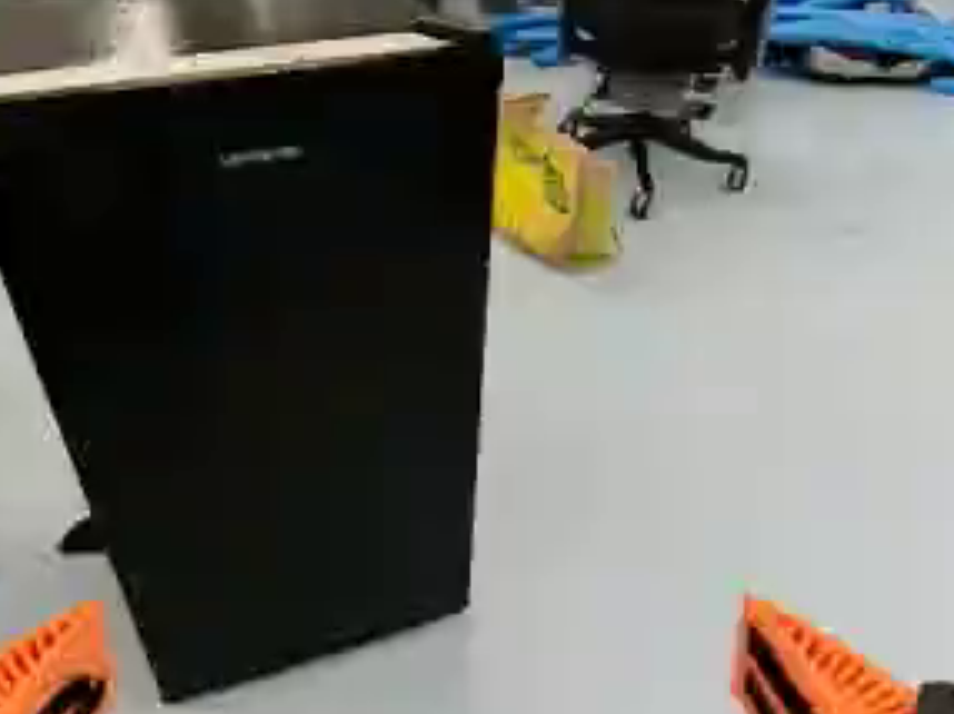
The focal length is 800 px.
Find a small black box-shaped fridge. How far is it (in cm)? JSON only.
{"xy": [231, 178], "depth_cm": 65.8}
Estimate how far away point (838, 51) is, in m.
3.026
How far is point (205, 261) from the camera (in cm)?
69.1
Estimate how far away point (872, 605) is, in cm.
117.6
